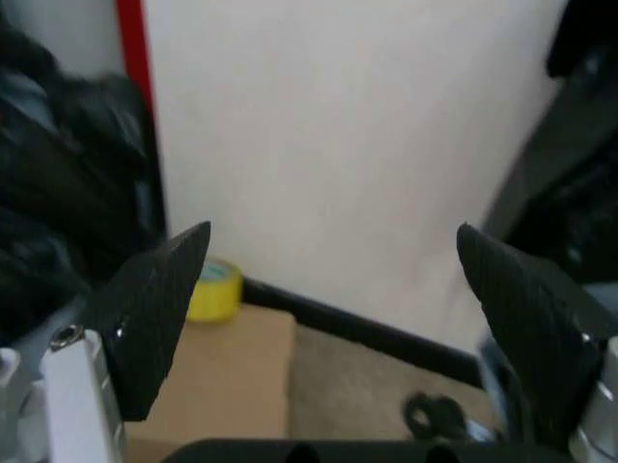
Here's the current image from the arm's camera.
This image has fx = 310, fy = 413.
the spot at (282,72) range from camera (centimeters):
41.3
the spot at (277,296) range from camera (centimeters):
58.1
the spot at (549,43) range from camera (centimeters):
34.1
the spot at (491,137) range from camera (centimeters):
39.2
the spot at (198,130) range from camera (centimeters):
47.5
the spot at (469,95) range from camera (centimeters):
37.7
